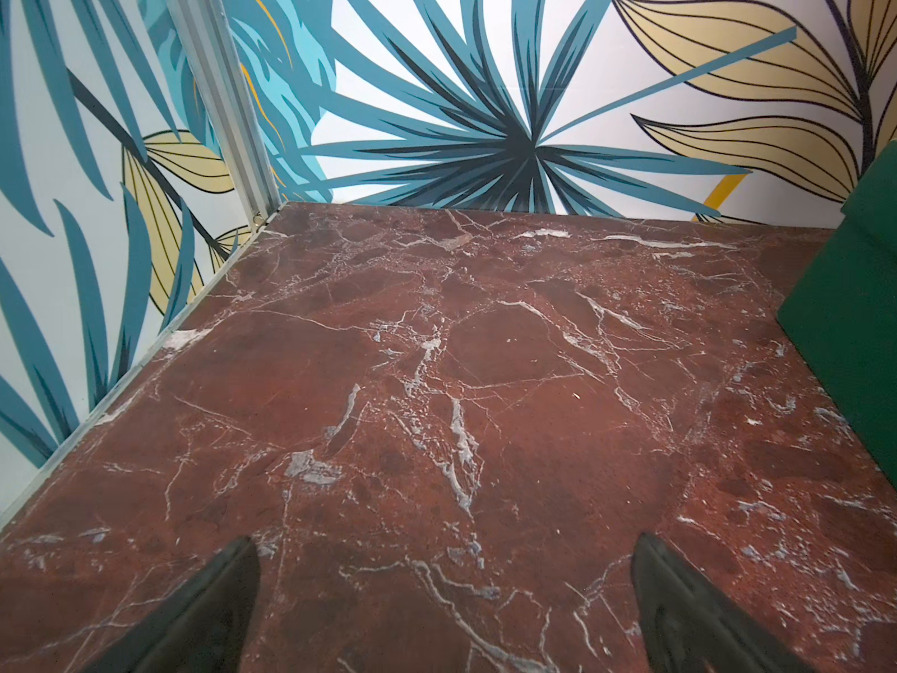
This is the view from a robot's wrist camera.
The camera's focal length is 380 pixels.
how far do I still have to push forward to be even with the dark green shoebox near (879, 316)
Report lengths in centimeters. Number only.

12.8

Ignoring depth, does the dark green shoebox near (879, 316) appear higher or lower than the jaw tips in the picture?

higher

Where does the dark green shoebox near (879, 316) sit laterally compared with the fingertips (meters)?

right by 0.242

